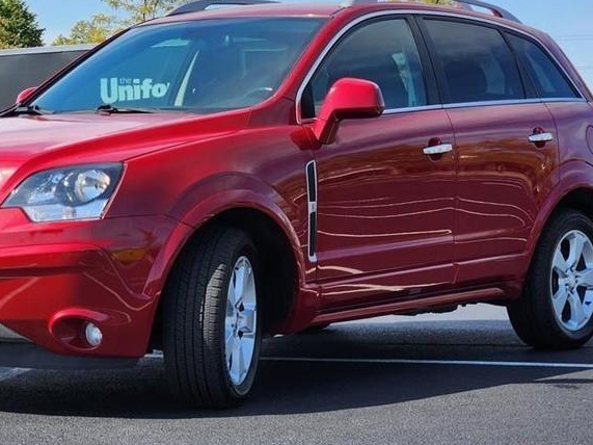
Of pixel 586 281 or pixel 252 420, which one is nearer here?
pixel 252 420

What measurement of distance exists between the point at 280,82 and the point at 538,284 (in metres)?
2.26

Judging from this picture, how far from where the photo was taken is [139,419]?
5.75m

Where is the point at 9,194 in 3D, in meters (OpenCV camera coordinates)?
(-1.15, -0.11, 5.42)

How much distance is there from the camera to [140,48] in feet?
23.9

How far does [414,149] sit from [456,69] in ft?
2.88

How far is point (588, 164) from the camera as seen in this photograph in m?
8.22

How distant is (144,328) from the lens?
559cm

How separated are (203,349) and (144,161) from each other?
2.69 feet

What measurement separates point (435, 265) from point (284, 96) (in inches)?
52.6

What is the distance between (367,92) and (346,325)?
346 centimetres

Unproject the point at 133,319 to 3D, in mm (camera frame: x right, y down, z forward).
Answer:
(-665, 396, 5536)

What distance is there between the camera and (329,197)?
638cm

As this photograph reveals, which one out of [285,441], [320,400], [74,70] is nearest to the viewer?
[285,441]

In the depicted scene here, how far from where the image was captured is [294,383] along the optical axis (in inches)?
268

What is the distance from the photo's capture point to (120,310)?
217 inches

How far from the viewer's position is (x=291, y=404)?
6128 mm

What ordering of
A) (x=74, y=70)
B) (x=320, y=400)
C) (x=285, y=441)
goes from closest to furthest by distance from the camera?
1. (x=285, y=441)
2. (x=320, y=400)
3. (x=74, y=70)

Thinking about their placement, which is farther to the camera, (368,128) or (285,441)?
(368,128)

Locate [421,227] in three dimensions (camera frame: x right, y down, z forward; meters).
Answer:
(0.63, 0.02, 6.93)

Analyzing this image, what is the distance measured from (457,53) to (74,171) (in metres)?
2.89

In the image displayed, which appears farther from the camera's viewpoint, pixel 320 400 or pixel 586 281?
pixel 586 281

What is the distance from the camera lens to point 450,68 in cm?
747
